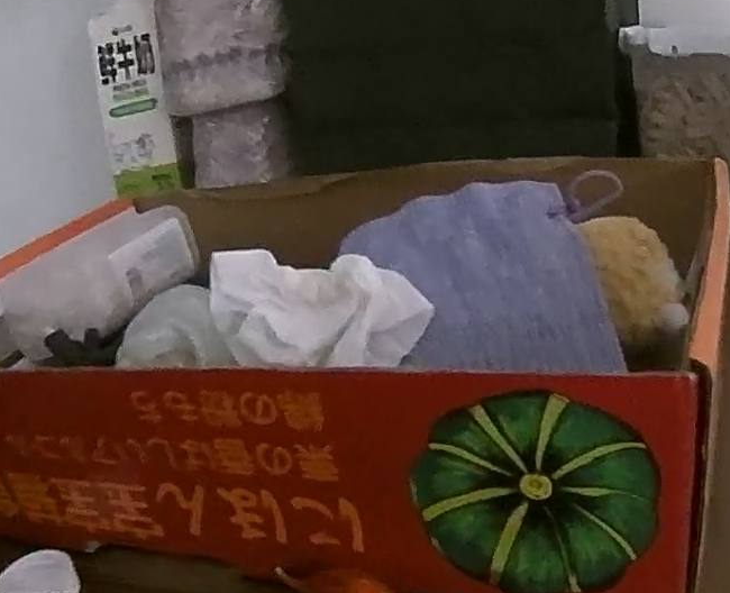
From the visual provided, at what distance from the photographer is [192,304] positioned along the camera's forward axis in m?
0.294

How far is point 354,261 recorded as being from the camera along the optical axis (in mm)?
276

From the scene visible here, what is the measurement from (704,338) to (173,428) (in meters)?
0.139

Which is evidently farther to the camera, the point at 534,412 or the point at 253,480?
the point at 253,480

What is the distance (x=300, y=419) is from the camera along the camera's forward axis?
0.204m

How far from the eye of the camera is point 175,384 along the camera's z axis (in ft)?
0.704

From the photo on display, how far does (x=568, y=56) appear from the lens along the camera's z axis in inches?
21.68

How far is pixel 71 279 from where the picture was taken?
0.374 meters

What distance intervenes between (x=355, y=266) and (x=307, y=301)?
0.022 meters

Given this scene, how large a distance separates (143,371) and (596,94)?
0.426m

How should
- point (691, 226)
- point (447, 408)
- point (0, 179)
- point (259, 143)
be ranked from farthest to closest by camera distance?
point (0, 179) → point (259, 143) → point (691, 226) → point (447, 408)

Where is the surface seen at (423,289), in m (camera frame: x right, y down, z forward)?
(0.021, -0.002, 0.296)

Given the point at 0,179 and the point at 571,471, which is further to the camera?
the point at 0,179

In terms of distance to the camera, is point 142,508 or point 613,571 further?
point 142,508

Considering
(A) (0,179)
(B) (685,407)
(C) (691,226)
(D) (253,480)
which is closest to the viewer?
(B) (685,407)

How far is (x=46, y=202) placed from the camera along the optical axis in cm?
100.0

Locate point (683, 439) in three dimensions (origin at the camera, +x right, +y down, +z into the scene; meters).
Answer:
(0.068, 0.030, 0.169)

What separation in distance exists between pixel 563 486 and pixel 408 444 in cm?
3.8

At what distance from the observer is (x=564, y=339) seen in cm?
26.9

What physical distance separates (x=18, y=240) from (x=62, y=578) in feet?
2.985

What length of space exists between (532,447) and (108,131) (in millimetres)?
691

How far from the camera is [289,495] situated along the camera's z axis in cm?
21.7

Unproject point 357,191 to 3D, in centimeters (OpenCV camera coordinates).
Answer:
(-0.5, -5.4, 43.2)
